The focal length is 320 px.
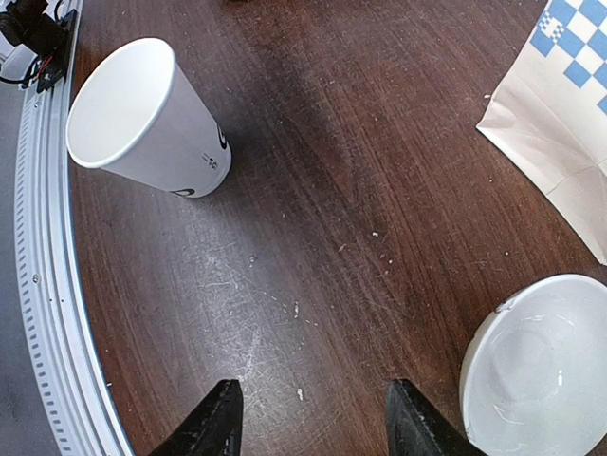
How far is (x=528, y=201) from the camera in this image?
202 millimetres

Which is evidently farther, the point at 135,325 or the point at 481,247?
the point at 135,325

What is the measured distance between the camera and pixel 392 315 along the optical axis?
0.676ft

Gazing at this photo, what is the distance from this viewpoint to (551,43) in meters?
0.11

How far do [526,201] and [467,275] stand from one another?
7.5 cm

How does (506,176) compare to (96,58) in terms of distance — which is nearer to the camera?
(506,176)

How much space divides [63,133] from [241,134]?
267mm

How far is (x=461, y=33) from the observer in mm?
241

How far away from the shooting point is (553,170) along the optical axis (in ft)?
0.58

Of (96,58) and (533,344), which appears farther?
(96,58)

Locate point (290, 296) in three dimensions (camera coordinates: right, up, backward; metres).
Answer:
(-0.012, -0.050, -0.222)

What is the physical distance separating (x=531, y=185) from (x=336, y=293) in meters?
0.17

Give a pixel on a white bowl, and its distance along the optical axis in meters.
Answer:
[541, 370], 0.163 meters

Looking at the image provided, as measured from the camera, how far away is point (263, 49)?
10.82 inches

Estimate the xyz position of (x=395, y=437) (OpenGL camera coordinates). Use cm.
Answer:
(2.8, -6.7, -8.5)

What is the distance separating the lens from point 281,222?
0.770 feet

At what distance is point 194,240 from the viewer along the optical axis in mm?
245

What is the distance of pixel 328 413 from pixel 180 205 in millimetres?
199
